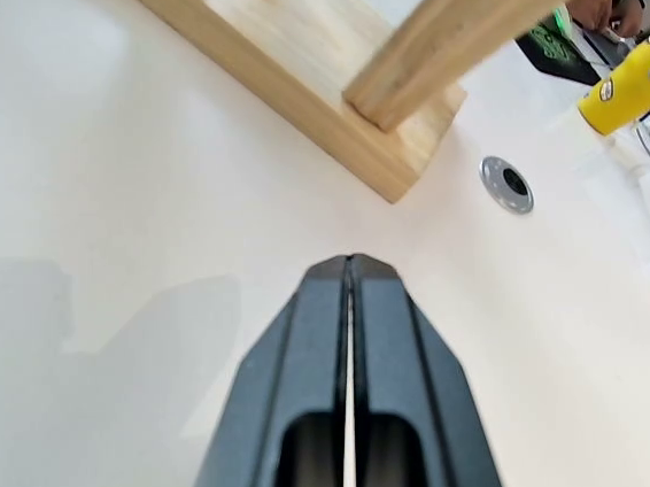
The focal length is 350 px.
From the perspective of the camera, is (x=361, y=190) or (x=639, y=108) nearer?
(x=361, y=190)

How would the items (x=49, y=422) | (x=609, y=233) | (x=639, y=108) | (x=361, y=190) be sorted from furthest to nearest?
(x=639, y=108) > (x=609, y=233) > (x=361, y=190) > (x=49, y=422)

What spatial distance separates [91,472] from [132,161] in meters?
0.12

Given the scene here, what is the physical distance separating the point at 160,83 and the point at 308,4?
0.12 meters

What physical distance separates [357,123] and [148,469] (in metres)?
0.18

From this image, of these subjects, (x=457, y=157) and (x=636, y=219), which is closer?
(x=457, y=157)

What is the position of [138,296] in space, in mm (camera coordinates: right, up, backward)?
(-70, -20, -134)

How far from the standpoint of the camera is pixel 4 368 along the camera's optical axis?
10.9 cm

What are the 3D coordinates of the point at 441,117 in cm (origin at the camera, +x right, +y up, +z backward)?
(8.2, 8.8, -24.3)

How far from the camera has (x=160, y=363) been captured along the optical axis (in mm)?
126

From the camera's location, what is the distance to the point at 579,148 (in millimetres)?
411

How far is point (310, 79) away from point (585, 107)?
1.573 feet

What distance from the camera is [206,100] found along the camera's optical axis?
0.19 meters

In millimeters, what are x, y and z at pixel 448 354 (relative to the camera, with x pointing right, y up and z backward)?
(24, -21, -65)

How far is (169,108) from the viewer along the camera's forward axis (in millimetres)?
181

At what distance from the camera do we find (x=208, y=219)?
0.529ft

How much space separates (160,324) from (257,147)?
0.345 feet

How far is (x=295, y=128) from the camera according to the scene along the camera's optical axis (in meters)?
0.21

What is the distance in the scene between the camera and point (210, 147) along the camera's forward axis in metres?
0.18

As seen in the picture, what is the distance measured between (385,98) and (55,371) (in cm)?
18.2

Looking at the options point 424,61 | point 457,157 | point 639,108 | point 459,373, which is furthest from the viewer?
point 639,108

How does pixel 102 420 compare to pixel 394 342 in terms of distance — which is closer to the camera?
pixel 394 342

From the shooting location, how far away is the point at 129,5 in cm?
20.3
